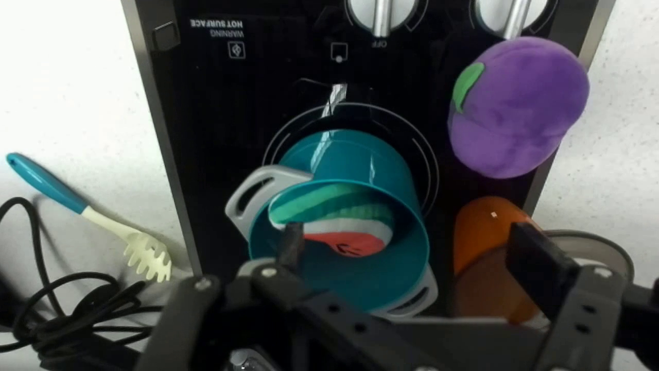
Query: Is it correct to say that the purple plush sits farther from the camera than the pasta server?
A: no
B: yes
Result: A
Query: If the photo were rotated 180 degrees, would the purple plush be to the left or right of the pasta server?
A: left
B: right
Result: A
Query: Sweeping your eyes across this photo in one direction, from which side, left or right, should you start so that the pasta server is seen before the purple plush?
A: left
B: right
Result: A
